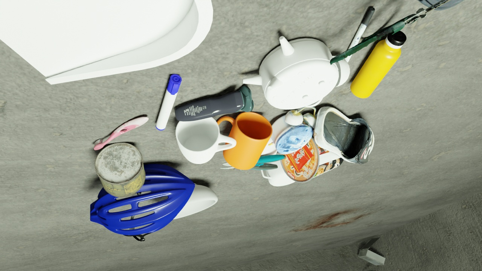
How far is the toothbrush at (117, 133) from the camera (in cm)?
64.6
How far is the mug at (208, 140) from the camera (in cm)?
67.5
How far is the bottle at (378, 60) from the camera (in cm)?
61.8
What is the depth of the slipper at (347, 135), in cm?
79.7
